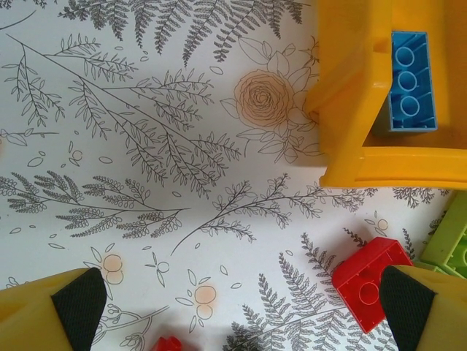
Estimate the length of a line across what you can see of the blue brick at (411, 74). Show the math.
Actual span: about 6.3 cm
Endpoints: (410, 31), (413, 132)
Span in pixels = sqrt((413 - 410)^2 + (132 - 31)^2) = 101 px
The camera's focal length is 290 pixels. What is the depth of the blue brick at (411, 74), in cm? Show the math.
Depth = focal length * actual span / span in pixels = 290 * 6.3 / 101 = 18.1 cm
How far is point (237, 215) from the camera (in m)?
0.18
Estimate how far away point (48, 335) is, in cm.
6.9
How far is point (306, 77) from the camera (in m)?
0.19
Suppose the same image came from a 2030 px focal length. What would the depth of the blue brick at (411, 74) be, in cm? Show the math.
Depth = focal length * actual span / span in pixels = 2030 * 6.3 / 101 = 126.6 cm
